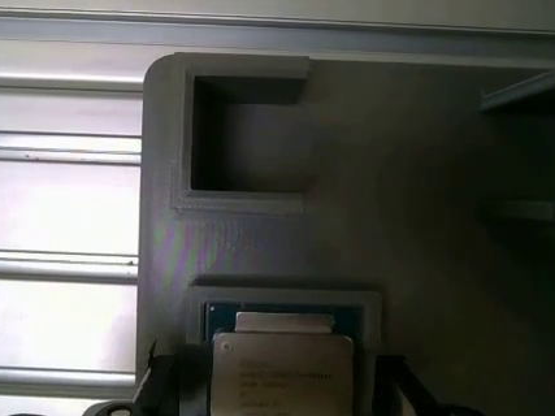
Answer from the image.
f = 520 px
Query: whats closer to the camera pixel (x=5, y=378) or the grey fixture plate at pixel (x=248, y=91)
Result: the grey fixture plate at pixel (x=248, y=91)
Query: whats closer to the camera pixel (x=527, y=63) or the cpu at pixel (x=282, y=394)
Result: the cpu at pixel (x=282, y=394)
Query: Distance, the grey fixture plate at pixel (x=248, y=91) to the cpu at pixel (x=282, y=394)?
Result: 3.5 inches
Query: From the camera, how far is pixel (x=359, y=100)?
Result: 6.5 inches
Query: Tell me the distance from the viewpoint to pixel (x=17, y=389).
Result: 6.6 inches
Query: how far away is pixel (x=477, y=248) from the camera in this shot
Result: 6.7 inches
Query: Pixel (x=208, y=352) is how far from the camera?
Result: 6.0 inches
